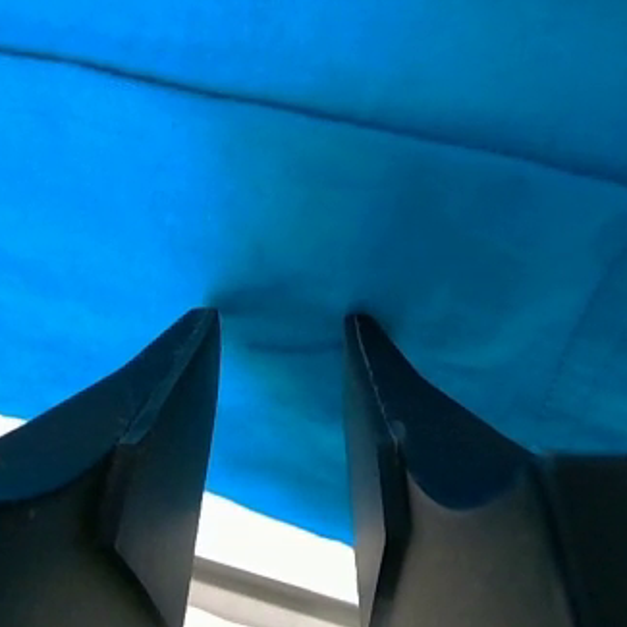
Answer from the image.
What is the distance between the camera and the blue cloth at (274, 6) (inches)?
approx. 4.5 inches
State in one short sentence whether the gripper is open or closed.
The gripper is open.
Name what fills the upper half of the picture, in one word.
Cloth
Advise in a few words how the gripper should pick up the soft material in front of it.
Pinch a fold and lift gently.
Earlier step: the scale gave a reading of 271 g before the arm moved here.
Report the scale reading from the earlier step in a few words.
271 g
